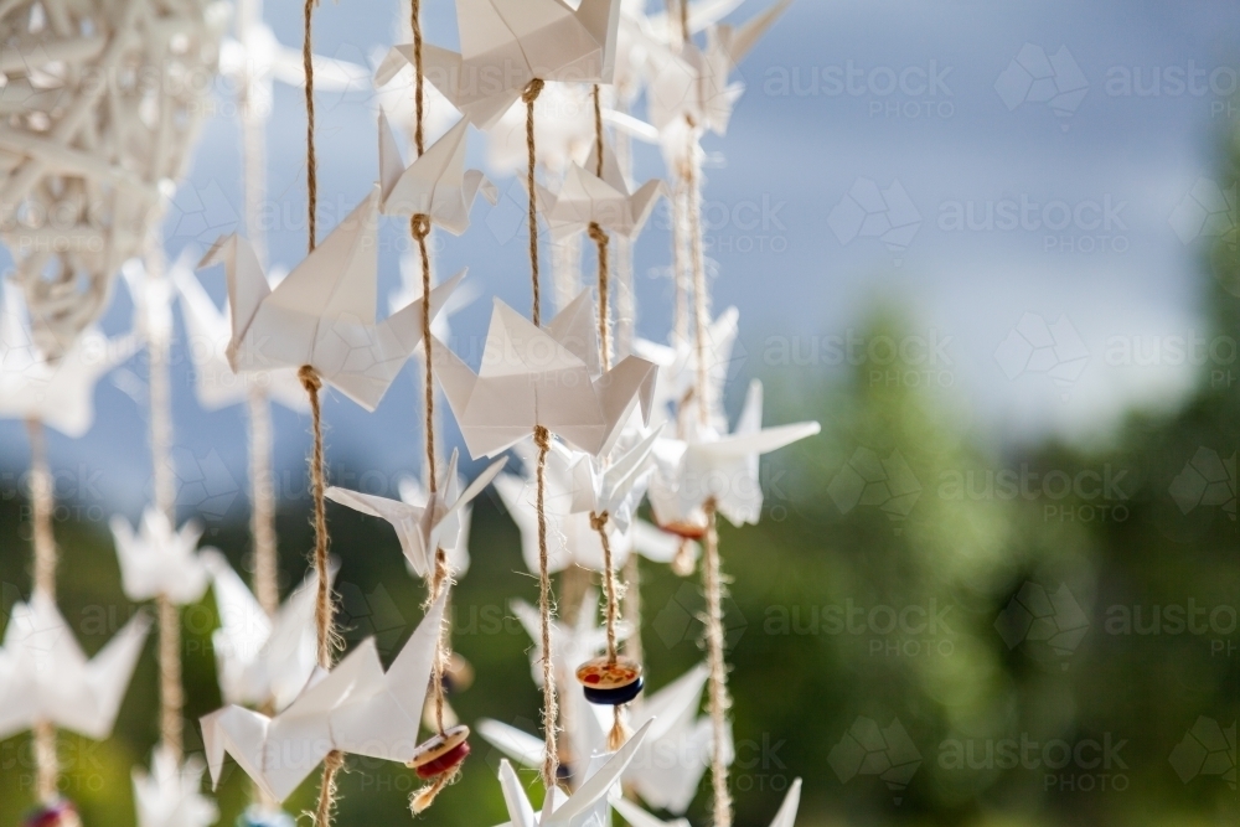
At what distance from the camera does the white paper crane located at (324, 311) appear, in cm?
50.5cm
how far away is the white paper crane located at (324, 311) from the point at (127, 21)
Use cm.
21.3cm
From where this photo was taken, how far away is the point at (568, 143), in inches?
29.6in
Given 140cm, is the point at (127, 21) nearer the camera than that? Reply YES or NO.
YES
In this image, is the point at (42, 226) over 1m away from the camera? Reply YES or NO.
NO
